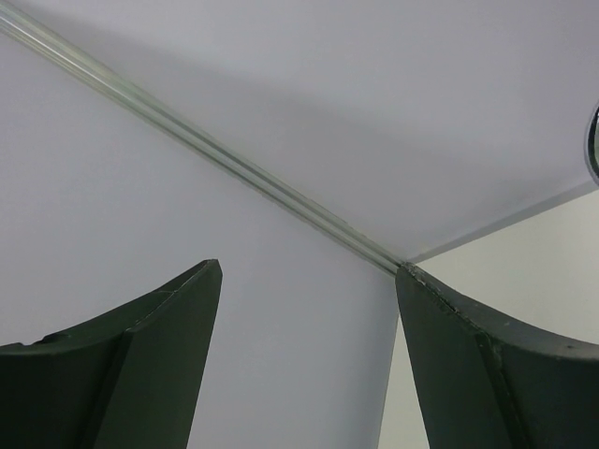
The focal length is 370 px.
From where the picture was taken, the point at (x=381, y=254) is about 76.1 centimeters away.
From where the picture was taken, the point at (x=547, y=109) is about 44.1 centimeters away.
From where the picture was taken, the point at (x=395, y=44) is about 43.9 centimeters away.
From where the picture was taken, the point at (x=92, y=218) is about 52.6 centimeters away.
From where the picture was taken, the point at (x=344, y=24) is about 44.0 centimeters away.
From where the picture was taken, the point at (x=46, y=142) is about 53.3 centimeters away.
